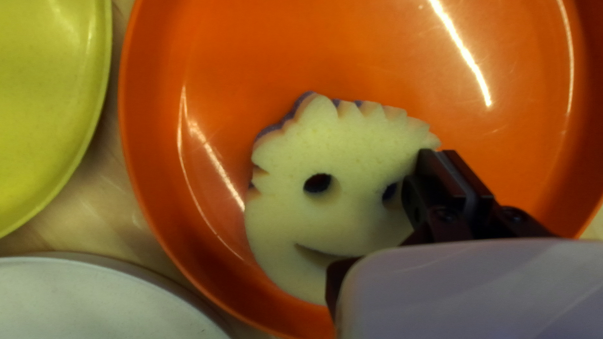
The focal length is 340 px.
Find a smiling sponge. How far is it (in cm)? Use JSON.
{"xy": [334, 160], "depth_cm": 15.0}
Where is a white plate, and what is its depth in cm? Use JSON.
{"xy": [76, 296], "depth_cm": 20.0}
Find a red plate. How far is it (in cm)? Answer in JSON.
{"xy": [478, 62], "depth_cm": 17.6}
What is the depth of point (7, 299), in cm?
19.8
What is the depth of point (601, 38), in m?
0.17
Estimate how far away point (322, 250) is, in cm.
16.5
